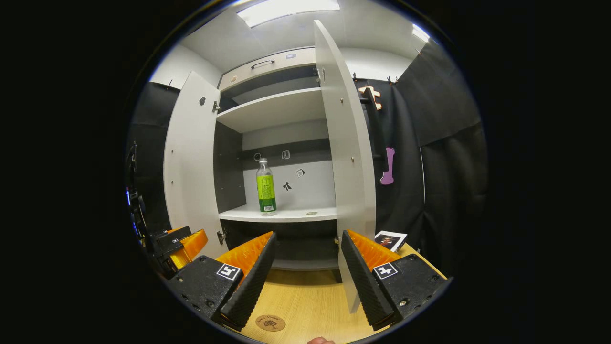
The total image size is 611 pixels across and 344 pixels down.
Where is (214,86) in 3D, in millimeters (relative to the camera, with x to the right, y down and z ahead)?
(-476, -520, 533)

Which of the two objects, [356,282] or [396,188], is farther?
[396,188]

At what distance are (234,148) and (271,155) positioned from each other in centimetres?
21.0

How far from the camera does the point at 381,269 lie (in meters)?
0.07

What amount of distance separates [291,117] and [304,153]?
208mm

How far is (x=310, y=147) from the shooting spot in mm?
719

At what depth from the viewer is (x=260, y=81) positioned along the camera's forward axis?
20.63 inches

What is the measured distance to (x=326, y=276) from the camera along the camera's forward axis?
1.552 feet

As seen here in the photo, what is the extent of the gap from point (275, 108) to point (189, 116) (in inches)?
13.67

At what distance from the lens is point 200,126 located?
46.1cm

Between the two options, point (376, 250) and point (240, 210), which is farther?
point (240, 210)

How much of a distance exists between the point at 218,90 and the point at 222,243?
2.669ft

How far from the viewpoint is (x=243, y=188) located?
0.79 meters

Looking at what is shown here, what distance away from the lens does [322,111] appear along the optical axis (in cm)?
59.3

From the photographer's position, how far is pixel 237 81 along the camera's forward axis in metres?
0.50

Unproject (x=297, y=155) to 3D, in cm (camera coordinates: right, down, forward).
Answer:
(-4.5, -10.9, 73.2)

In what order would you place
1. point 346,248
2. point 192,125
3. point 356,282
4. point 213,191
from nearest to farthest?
1. point 356,282
2. point 346,248
3. point 192,125
4. point 213,191

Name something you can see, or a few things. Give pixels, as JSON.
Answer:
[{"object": "table", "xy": [305, 296]}]
